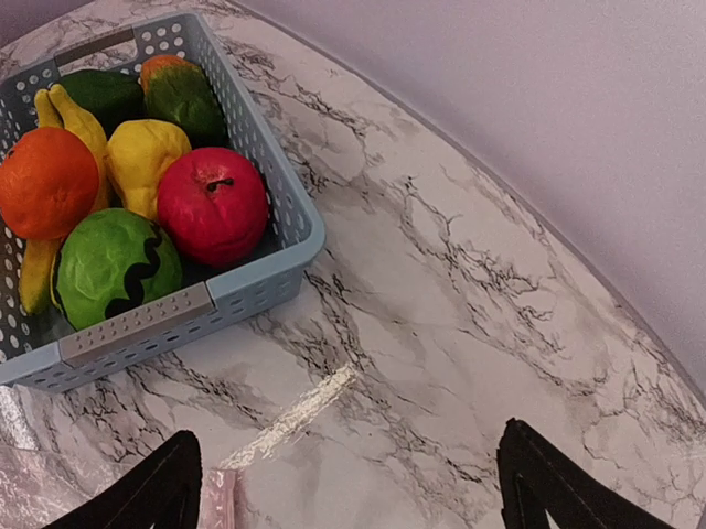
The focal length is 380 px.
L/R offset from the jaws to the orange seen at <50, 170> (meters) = 0.17 left
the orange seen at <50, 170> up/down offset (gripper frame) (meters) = 0.06 up
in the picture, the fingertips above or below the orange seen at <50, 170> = below
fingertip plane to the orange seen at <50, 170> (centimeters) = 12
